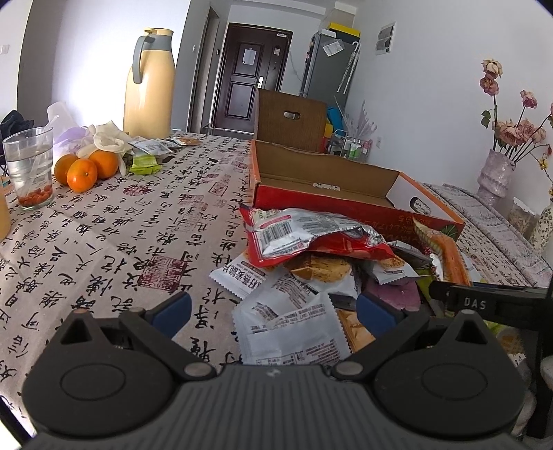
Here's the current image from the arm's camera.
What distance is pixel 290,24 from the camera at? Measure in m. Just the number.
3.622
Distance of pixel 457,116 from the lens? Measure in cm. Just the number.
103.4
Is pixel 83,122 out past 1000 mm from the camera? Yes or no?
Yes.
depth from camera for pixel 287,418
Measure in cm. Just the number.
4.3
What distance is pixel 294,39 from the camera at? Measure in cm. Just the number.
380.4
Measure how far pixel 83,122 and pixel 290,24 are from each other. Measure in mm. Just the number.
3818
